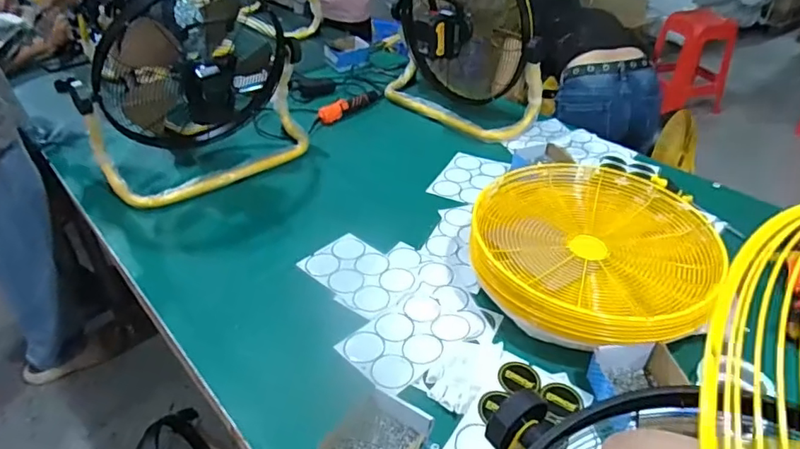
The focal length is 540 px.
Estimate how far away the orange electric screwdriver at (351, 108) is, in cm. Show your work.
Edges: (316, 121), (380, 93)
Actual size across the line of sight ≈ 20.7 cm
Apparent size = √((380 - 316)² + (121 - 93)²) = 70 px
Depth = focal length · actual size / apparent size = 540 · 20.7 / 70 = 159.7 cm
